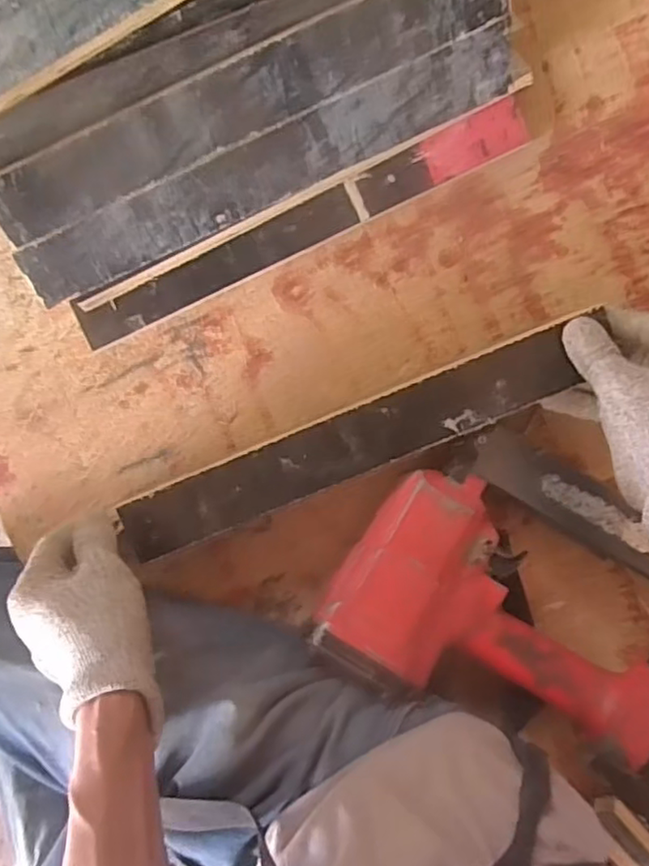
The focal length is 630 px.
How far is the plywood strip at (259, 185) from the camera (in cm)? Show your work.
Edge pixels: (32, 282), (496, 56)
Actual size ≈ 36.7 cm
Apparent size = √((496 − 32)² + (282 − 56)²) = 516 px
Distance from the camera = focal length × actual size / apparent size = 630 × 36.7 / 516 = 44.8 cm
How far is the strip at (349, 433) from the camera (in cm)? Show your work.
Edge pixels: (125, 539), (566, 356)
Actual size ≈ 34.4 cm
Apparent size = √((566 − 125)² + (539 − 356)²) = 477 px
Distance from the camera = focal length × actual size / apparent size = 630 × 34.4 / 477 = 45.4 cm
